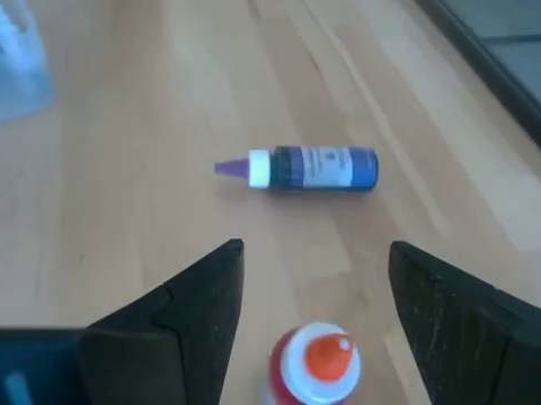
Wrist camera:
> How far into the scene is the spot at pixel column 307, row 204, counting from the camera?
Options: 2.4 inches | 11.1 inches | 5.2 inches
11.1 inches
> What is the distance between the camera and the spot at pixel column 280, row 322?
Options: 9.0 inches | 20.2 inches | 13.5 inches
9.0 inches
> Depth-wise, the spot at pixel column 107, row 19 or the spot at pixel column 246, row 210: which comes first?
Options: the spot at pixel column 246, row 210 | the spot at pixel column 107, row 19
the spot at pixel column 246, row 210
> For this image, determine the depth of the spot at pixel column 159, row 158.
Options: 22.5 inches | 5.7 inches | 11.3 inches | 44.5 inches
11.3 inches
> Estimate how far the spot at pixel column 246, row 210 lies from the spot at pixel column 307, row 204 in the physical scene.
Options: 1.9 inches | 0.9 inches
1.9 inches
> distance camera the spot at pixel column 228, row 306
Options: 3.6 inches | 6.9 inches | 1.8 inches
3.6 inches
